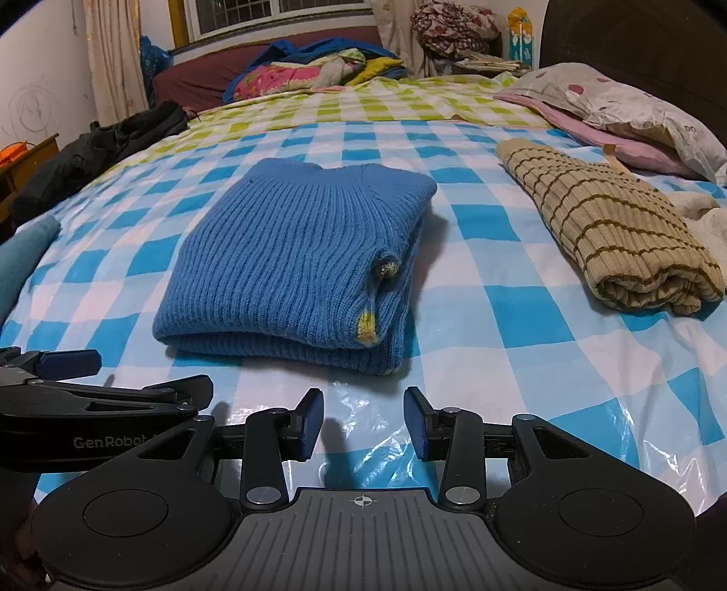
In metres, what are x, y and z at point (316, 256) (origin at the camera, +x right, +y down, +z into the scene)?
(-0.029, -0.035, 0.199)

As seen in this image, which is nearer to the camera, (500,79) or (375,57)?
(500,79)

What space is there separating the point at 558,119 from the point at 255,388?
0.850 metres

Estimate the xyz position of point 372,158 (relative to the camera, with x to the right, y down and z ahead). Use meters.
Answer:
(0.012, -0.223, 0.450)

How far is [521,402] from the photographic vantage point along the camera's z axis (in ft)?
0.565

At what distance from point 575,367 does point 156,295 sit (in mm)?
335

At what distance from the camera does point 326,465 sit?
158 millimetres

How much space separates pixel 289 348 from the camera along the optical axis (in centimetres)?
19.4

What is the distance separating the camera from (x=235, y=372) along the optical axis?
0.203 m

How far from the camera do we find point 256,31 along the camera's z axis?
1.612 metres

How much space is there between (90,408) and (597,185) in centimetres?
36.8

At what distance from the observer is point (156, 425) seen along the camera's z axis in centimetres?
10.2

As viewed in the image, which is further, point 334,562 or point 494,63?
point 494,63

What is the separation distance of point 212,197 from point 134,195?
21.5 cm

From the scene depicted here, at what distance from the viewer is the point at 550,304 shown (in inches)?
8.91

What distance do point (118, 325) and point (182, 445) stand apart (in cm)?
24.1

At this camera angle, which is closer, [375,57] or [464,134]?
[464,134]

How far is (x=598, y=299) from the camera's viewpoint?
0.225 meters

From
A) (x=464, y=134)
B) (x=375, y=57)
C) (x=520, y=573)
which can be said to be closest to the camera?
(x=520, y=573)

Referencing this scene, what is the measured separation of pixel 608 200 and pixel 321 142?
461 mm

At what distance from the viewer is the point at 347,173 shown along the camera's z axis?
289mm

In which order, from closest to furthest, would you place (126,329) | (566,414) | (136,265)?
(566,414), (126,329), (136,265)

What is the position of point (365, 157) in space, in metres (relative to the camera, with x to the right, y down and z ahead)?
(0.001, -0.228, 0.456)
